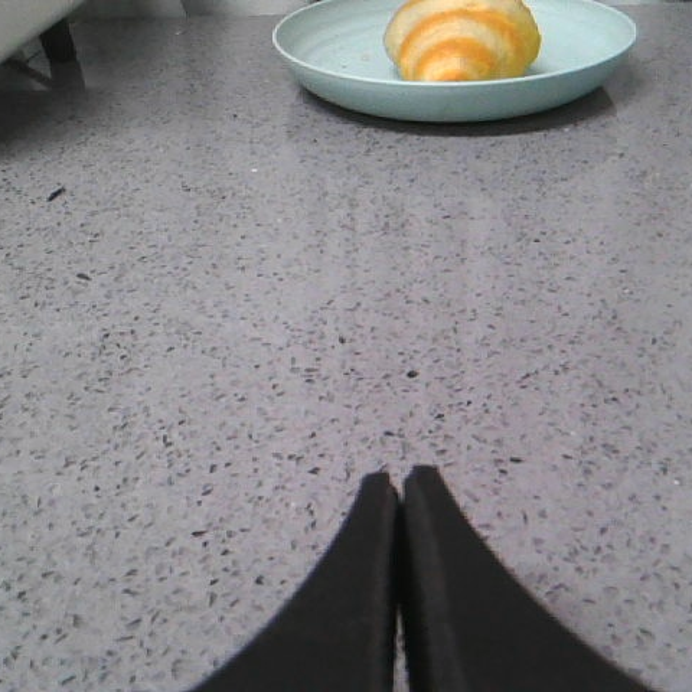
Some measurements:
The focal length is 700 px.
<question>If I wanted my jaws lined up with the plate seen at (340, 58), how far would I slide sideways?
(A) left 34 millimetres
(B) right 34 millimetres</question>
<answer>(A)</answer>
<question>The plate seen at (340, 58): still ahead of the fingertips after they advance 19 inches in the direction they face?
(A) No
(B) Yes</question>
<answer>(A)</answer>
